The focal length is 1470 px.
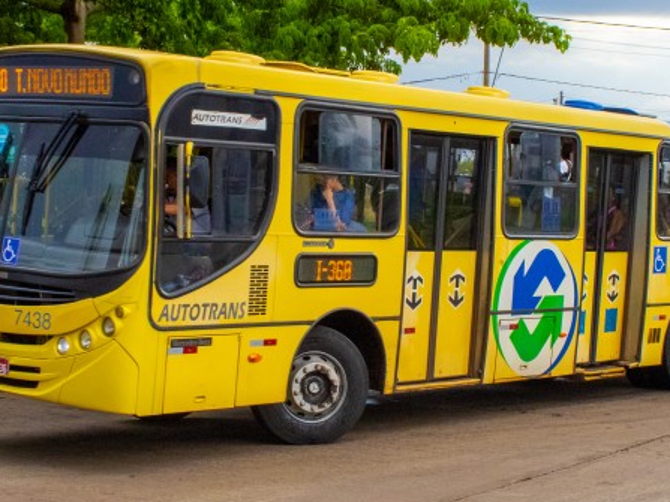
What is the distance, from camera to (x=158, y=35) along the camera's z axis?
58.4 ft

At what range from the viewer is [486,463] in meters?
10.9

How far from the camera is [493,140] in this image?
13291mm

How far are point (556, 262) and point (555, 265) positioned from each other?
0.04 m

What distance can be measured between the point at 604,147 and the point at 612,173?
360 millimetres

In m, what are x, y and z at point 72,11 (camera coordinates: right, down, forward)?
(-3.14, -2.88, 17.73)

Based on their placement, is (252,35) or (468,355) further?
(252,35)

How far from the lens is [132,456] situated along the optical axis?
11.1 meters

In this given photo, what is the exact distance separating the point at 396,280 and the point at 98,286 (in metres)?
2.99

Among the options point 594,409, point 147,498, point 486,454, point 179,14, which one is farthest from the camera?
point 179,14

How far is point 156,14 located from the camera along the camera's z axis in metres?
18.0

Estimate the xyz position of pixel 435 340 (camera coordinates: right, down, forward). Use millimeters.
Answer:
(870, 779, 12727)

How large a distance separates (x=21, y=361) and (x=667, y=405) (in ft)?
24.0

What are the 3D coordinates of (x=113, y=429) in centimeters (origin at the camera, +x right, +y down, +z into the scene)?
(-188, 151, 1257)

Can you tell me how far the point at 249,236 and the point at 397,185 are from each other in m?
1.79

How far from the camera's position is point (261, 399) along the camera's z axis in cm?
1107

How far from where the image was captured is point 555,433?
41.6 ft

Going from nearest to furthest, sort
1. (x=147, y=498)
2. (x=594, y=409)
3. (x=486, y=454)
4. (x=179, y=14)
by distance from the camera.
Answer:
(x=147, y=498), (x=486, y=454), (x=594, y=409), (x=179, y=14)

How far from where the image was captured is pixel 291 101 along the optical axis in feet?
37.2

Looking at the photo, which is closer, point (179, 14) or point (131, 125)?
point (131, 125)

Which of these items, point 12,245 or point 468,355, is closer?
point 12,245

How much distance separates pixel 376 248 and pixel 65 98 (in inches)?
115

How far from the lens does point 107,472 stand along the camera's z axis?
33.8ft
